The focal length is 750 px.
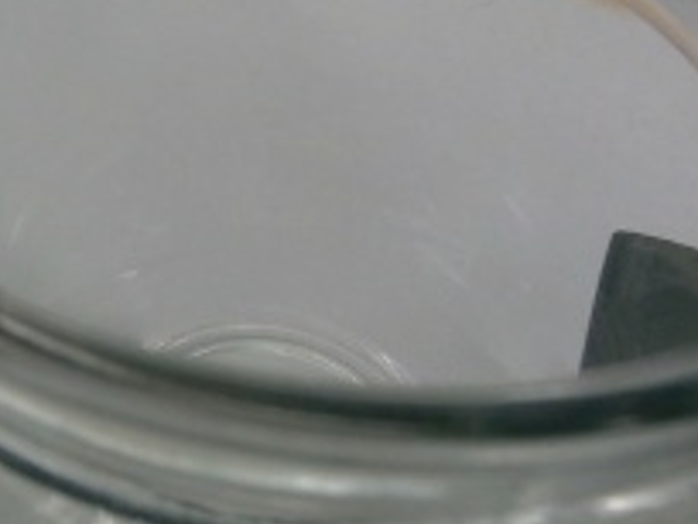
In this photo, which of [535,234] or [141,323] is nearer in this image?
[141,323]

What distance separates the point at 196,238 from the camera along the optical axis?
23.0 cm

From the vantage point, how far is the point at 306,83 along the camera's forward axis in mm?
258

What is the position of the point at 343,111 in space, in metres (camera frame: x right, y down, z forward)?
(-0.003, -0.052, 0.258)

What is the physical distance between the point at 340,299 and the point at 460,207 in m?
0.05

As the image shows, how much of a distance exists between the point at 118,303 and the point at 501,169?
13.6cm

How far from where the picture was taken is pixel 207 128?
24.4 cm

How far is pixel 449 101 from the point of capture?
269mm

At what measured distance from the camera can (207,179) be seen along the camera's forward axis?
238mm

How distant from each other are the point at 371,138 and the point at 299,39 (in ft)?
0.15

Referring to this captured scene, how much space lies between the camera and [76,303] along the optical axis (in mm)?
211

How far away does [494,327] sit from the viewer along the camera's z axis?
9.19 inches

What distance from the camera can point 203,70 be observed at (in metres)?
0.25

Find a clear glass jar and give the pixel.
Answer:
[337,238]

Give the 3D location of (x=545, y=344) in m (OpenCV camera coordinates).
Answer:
(0.055, 0.023, 0.232)

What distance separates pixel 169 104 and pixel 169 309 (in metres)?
0.07
